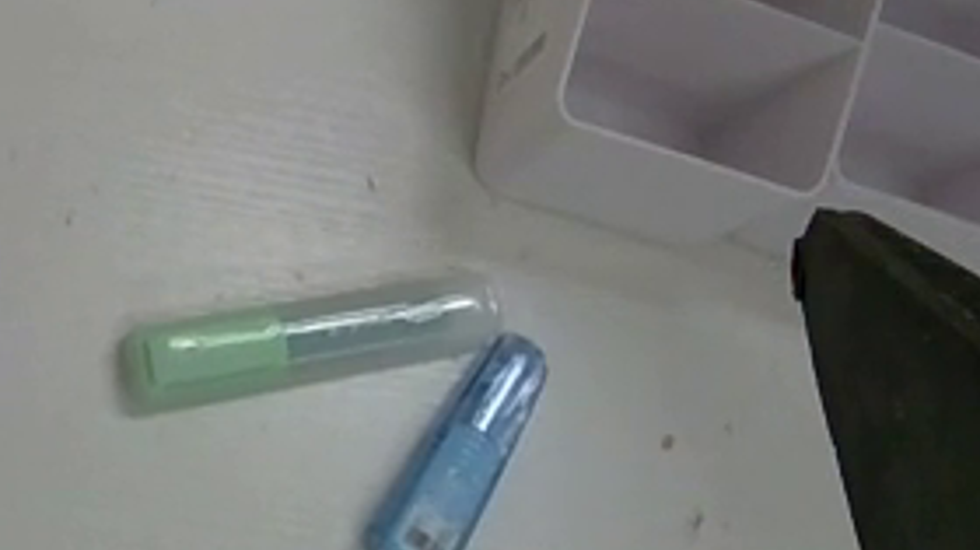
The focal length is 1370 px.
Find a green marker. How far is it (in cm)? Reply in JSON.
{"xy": [236, 352], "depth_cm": 40.0}
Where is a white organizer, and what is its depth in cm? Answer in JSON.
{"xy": [750, 36], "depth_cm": 43.4}
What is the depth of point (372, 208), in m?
0.447
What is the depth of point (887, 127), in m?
0.487
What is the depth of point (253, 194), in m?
0.435
